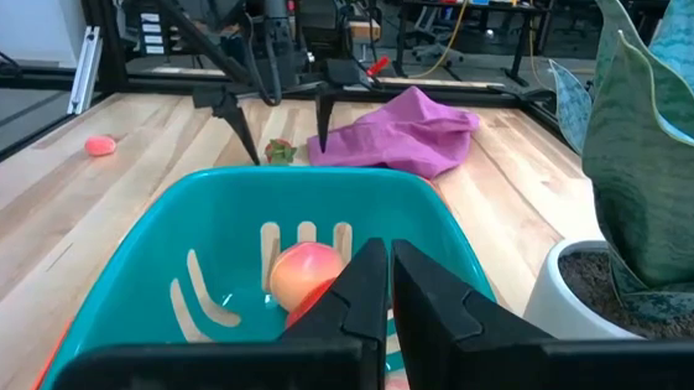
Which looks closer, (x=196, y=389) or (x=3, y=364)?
(x=196, y=389)

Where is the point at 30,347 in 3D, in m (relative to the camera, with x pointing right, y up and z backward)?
(-0.197, -0.095, -0.257)

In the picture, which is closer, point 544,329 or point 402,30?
point 544,329

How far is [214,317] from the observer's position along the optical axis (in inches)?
10.77

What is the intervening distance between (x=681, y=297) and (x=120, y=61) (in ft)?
2.547

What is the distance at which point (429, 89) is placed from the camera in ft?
2.512

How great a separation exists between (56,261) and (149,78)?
494 millimetres

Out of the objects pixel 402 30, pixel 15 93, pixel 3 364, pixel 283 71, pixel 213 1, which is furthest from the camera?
pixel 402 30

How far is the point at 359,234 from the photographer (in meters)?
0.301

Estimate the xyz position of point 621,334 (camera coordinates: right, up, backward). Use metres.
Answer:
(0.133, -0.067, -0.191)

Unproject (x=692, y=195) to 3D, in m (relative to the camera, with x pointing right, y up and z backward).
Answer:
(0.126, 0.000, -0.142)

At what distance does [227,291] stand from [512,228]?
27.4 centimetres

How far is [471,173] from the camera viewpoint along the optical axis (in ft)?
1.627

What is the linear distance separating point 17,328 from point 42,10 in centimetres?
63.6

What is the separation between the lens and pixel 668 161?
0.446 ft

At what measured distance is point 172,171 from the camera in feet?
1.518

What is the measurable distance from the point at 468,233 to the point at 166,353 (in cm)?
37.5

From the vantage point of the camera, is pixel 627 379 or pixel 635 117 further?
pixel 635 117

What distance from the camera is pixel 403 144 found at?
489 millimetres

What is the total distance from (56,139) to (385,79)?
55.0cm

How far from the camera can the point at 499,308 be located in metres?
0.067

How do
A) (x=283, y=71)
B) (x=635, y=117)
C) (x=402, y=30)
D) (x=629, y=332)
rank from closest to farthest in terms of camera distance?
(x=635, y=117), (x=629, y=332), (x=283, y=71), (x=402, y=30)

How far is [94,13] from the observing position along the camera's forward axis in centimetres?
63.4
